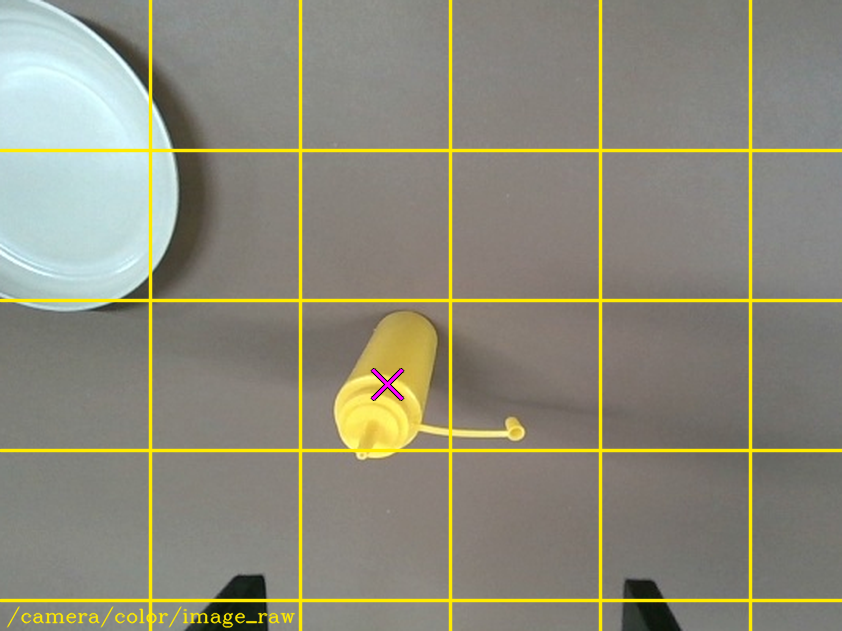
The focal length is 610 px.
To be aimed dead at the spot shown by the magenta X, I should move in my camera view up.
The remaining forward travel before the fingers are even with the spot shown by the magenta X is 16.9 cm.
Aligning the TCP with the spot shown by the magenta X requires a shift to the left.
